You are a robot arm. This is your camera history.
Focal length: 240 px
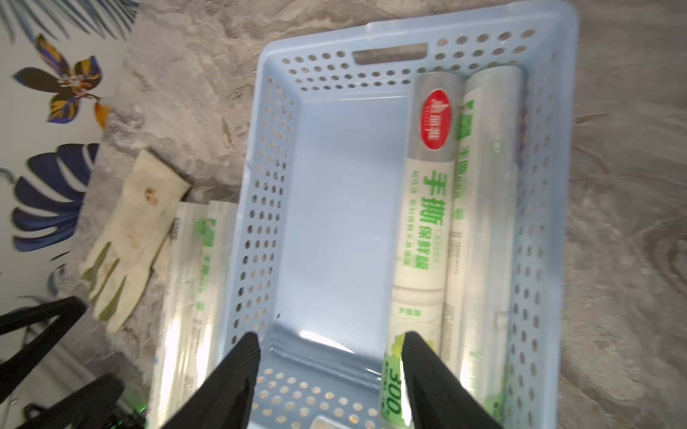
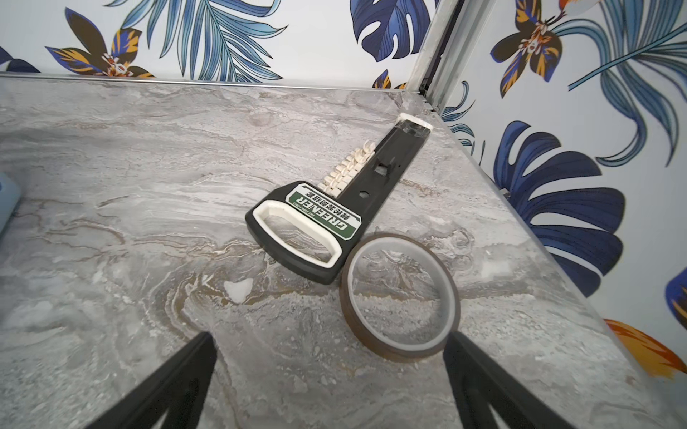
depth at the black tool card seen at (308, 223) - 21.2 cm
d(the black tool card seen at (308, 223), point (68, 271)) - 17.8 cm
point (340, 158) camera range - 29.4 cm
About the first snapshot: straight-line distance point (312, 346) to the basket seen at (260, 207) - 15.9 cm
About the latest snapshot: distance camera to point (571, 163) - 27.3 cm
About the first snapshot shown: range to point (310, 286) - 28.8 cm
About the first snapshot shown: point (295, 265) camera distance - 29.7 cm
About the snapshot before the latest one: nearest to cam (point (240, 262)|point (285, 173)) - point (240, 262)
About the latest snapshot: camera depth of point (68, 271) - 17.5 cm
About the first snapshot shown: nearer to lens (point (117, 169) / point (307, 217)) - point (307, 217)
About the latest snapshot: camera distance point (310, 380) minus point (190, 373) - 7.5 cm
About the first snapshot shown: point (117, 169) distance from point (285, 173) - 33.3 cm
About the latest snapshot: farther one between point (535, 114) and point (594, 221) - point (535, 114)
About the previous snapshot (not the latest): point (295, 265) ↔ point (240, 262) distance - 7.5 cm
